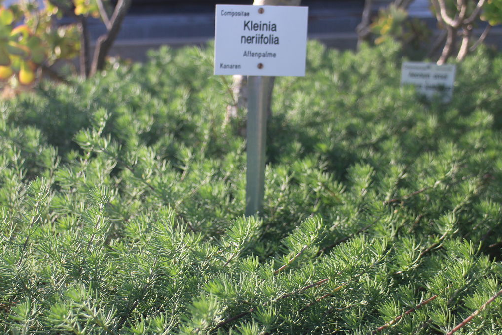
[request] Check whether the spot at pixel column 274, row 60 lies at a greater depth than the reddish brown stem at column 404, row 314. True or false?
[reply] true
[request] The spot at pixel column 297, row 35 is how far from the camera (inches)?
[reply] 31
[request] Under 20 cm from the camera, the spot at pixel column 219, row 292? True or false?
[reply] false
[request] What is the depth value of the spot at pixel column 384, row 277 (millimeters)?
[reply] 618
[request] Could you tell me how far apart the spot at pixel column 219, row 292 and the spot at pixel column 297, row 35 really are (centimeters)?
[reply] 37
